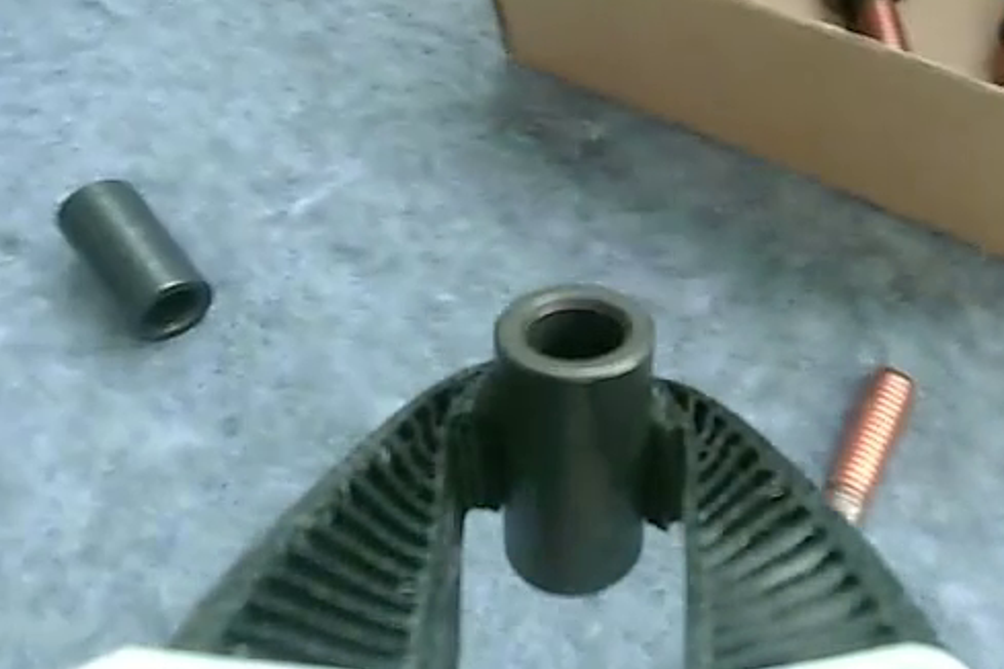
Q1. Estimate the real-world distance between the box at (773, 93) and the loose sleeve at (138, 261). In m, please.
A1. Roughly 0.136 meters in a straight line.

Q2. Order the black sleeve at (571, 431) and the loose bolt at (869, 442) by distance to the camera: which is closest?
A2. the black sleeve

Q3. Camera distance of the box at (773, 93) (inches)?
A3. Around 7.6 inches.

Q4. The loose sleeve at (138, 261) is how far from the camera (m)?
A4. I'd say 0.192 meters.

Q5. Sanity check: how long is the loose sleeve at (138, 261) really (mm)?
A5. That's around 38 millimeters.

